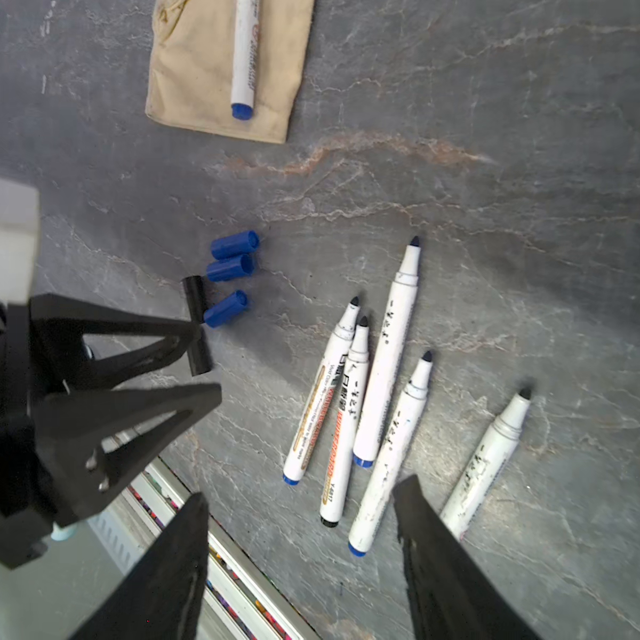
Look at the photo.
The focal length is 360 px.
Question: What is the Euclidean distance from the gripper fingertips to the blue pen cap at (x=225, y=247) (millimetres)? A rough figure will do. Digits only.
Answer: 184

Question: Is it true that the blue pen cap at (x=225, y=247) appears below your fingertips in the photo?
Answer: no

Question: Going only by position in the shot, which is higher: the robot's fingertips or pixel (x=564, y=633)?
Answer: the robot's fingertips

